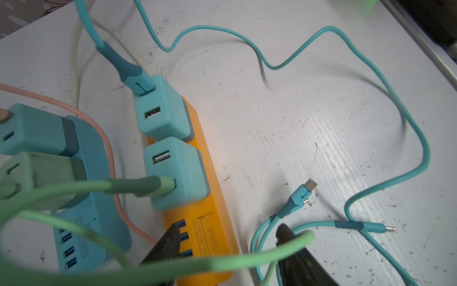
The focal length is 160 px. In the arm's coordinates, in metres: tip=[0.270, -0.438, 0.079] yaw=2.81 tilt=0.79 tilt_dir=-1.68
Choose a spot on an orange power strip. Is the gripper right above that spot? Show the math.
Orange power strip: at (212, 222)
Spot straight below the gripper: (227, 230)
Gap right in the picture ≈ -0.021 m
Gap up in the picture ≈ -0.002 m
Picture right, in the arm's axes = (cos(yaw), sin(yaw)) = (cos(2.81), sin(2.81)) = (-0.946, 0.326)
Picture up, in the arm's axes = (-sin(yaw), cos(yaw)) = (-0.326, -0.946)
Move = gap right × picture right + gap up × picture up = -0.021 × (-0.946, 0.326) + (-0.002) × (-0.326, -0.946) = (0.021, -0.005) m
Target = tip + move = (0.270, -0.438) + (0.021, -0.005) = (0.291, -0.443) m
Length of the move = √(0.021² + (-0.005)²) = 0.022 m
Lined up (within 0.02 m)? 0.022 ≥ 0.02, so no
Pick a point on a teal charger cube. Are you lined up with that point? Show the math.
Teal charger cube: at (178, 163)
Spot straight below the gripper: (227, 230)
Gap right in the picture ≈ -0.029 m
Gap up in the picture ≈ 0.037 m
Picture right, in the arm's axes = (cos(yaw), sin(yaw)) = (cos(2.81), sin(2.81)) = (-0.946, 0.326)
Picture up, in the arm's axes = (-sin(yaw), cos(yaw)) = (-0.326, -0.946)
Move = gap right × picture right + gap up × picture up = -0.029 × (-0.946, 0.326) + 0.037 × (-0.326, -0.946) = (0.015, -0.044) m
Target = tip + move = (0.270, -0.438) + (0.015, -0.044) = (0.285, -0.482) m
Length of the move = √(0.015² + (-0.044)²) = 0.046 m
Lined up (within 0.02 m)? 0.046 ≥ 0.02, so no
